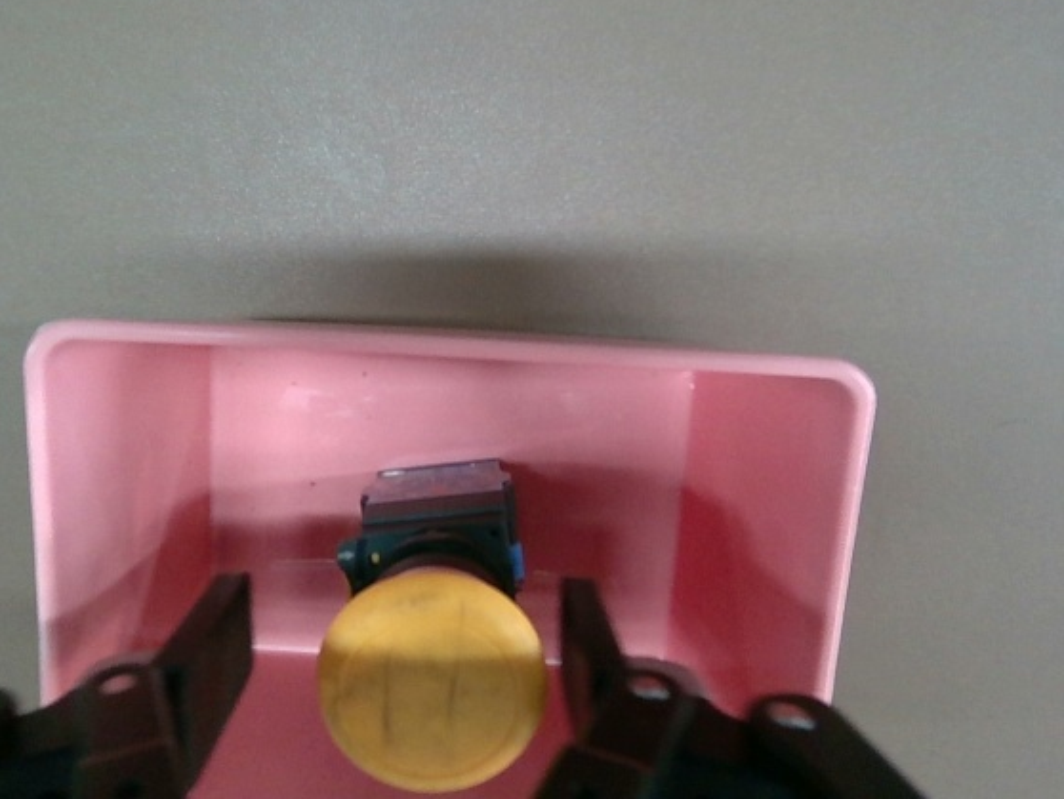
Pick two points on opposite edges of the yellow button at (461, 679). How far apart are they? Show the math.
True size ≈ 3.8 cm
Opposite edges: (319, 679), (546, 679)
Apparent size = 546 - 319 = 227 px
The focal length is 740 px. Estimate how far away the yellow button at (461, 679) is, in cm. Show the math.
Depth = focal length · true size / apparent size = 740 · 3.8 / 227 = 12.4 cm
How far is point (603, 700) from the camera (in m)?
0.113
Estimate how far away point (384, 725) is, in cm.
12.2
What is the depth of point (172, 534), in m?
0.176
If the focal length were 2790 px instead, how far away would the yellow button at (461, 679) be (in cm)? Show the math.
Depth = focal length · true size / apparent size = 2790 · 3.8 / 227 = 46.7 cm
